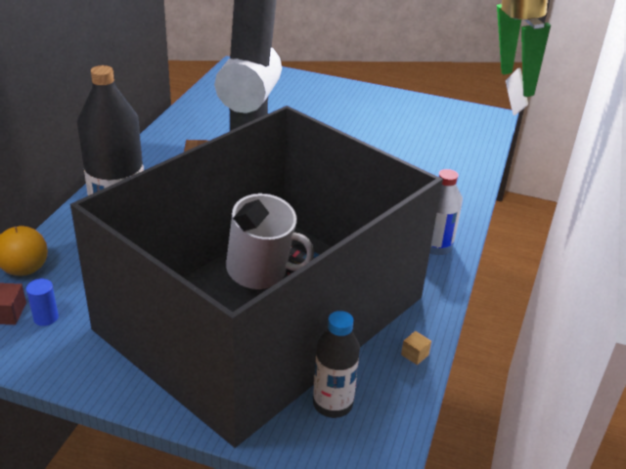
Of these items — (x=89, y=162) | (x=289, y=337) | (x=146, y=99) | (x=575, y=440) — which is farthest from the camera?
(x=146, y=99)

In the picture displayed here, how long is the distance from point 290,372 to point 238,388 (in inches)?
4.01

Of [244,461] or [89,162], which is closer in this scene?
[244,461]

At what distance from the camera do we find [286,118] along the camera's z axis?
1.224 meters

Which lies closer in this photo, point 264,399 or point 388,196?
point 264,399

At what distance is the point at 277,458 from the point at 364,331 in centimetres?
23.4

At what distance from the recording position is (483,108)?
1.728 metres

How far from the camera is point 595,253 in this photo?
0.918m

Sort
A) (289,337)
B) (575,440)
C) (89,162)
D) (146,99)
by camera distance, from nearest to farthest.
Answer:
(575,440)
(289,337)
(89,162)
(146,99)

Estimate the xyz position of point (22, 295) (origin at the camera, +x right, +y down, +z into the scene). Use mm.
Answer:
(-426, 90, 1127)

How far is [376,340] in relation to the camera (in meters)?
1.117

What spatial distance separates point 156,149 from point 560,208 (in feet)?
2.858

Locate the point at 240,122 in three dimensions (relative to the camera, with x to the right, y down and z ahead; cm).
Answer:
(-13.4, -20.5, 140.6)

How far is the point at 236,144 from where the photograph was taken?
3.803 ft

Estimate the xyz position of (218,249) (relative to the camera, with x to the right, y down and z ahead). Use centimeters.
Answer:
(-15.3, 2.5, 124.0)

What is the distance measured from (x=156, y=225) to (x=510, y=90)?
25.26 inches

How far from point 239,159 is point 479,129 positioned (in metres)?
0.675

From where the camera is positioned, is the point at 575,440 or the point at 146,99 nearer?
the point at 575,440

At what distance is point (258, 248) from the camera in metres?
1.078

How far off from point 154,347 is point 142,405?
0.080 meters

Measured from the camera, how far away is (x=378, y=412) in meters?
1.009

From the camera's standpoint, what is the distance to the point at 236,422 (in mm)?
926

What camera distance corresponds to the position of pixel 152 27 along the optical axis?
184.8cm
